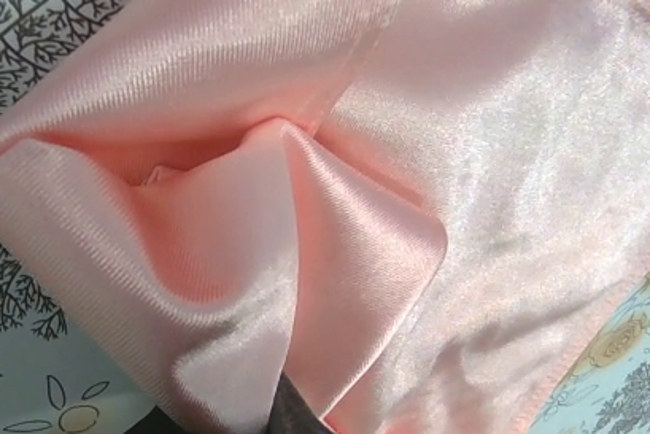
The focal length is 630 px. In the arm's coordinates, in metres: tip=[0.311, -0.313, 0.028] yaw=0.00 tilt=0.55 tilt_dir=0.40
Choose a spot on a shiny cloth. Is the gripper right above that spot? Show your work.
Shiny cloth: pixel (375, 159)
Where the gripper would land: (219, 358)
Error right in the picture: about 0.042 m
Error up in the picture: about 0.043 m
Picture right, in the arm's axes = (cos(yaw), sin(yaw)) = (cos(0.00), sin(0.00)) = (1.000, 0.000)
Picture up, in the arm's axes = (-sin(yaw), cos(yaw)) = (0.000, 1.000)
Move = error right * picture right + error up * picture up = 0.042 * (1.000, 0.000) + 0.043 * (0.000, 1.000) = (0.042, 0.043) m
Target = tip + move = (0.311, -0.313) + (0.042, 0.043) = (0.353, -0.270) m
Length of the move = sqrt(0.042^2 + 0.043^2) = 0.060 m
Lined up (within 0.02 m)? 0.060 >= 0.02, so no
